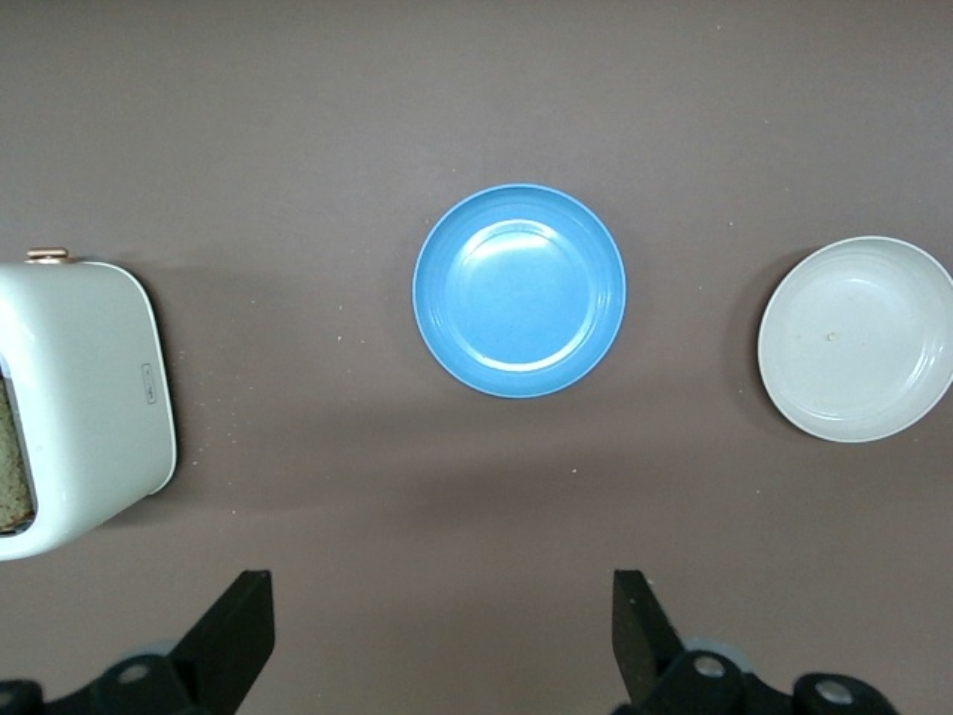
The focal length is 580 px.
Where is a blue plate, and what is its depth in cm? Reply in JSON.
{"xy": [521, 274], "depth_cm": 55.3}
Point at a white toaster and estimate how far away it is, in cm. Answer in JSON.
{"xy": [81, 353], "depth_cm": 44.7}
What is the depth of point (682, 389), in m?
0.576
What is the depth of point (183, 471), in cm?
58.9
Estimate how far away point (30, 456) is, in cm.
41.7
